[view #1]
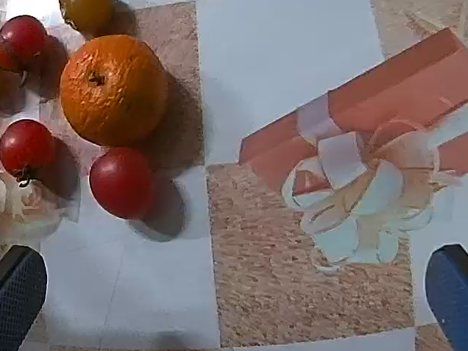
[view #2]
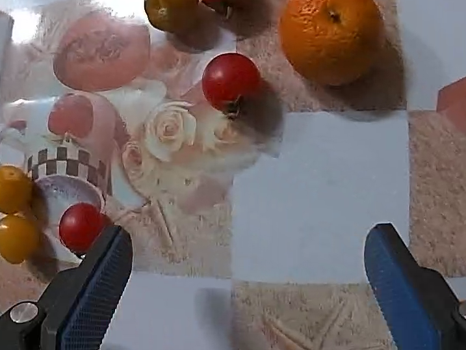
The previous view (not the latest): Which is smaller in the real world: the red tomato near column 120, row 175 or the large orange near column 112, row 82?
red tomato

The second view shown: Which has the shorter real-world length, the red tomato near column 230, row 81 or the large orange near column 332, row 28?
red tomato

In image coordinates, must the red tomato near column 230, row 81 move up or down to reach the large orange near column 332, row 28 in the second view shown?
up

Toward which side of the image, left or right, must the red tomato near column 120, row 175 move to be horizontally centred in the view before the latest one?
right

